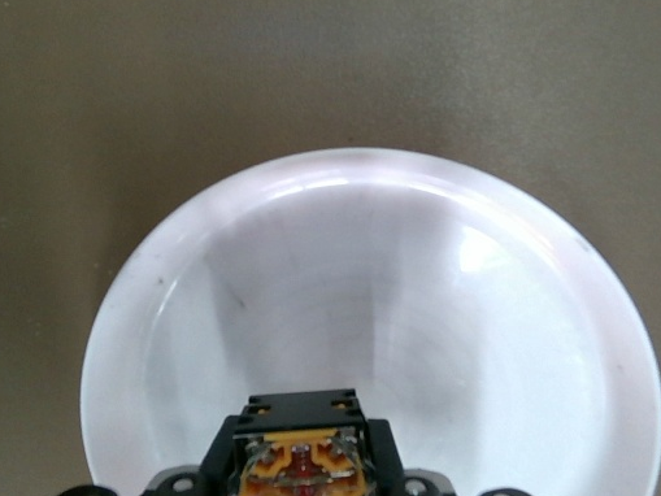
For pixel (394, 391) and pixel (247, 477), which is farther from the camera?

Pixel (394, 391) is more distant.

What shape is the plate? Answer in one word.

Round

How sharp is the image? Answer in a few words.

Slightly blurry and grainy

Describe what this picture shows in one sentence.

A shiny white plate sits on a plain brownish surface, with a black and orange mechanical part of the gripper visible at the bottom edge.

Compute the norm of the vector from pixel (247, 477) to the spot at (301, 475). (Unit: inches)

roughly 0.5 in

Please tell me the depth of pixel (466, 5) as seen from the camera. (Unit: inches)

Pixel (466, 5) sits about 5.9 in away.

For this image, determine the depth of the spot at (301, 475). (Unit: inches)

Roughly 4.7 in.

